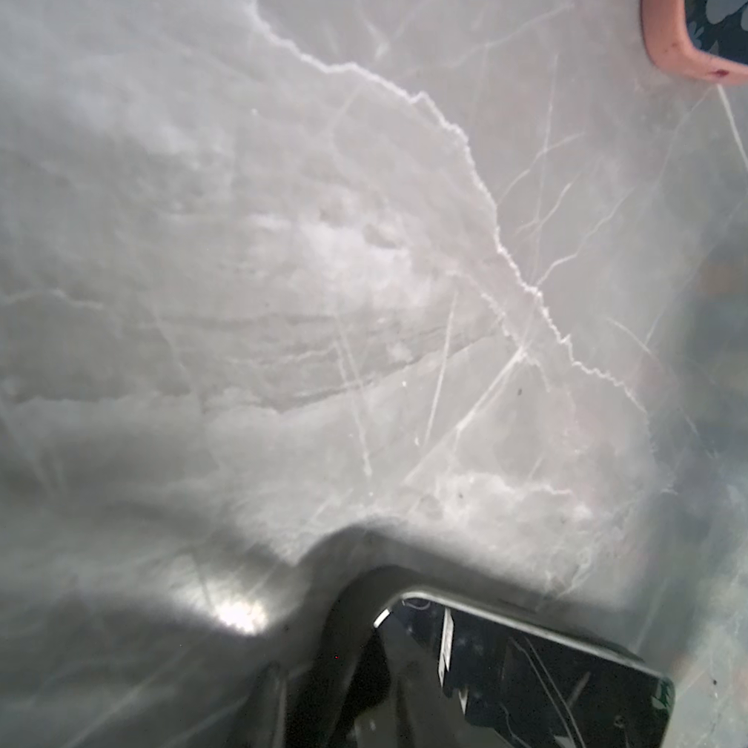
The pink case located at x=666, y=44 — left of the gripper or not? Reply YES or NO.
NO

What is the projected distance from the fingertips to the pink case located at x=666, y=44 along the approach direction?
about 4.3 in

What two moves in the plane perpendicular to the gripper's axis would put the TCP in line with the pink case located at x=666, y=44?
3.7 in to the right / 4.4 in up

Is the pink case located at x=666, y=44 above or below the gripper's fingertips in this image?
above

